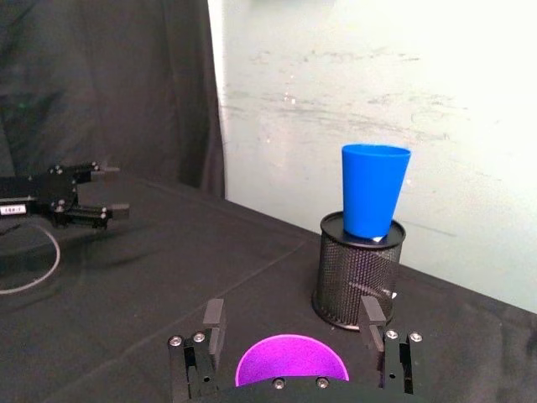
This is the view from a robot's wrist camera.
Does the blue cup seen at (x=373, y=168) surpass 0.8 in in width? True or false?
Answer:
true
